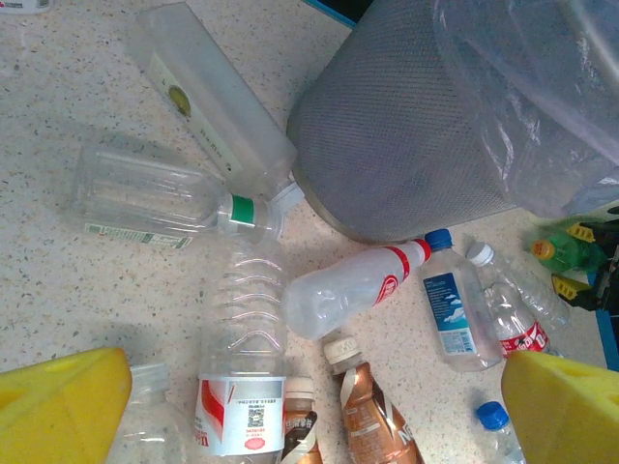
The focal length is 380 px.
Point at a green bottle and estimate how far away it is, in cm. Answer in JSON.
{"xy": [559, 251], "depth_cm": 59.6}
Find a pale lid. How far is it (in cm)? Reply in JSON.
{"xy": [344, 348], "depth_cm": 34.6}
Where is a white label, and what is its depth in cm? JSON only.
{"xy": [239, 410], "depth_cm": 25.3}
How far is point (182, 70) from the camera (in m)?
0.314
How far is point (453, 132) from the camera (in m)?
0.236
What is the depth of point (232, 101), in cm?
32.7
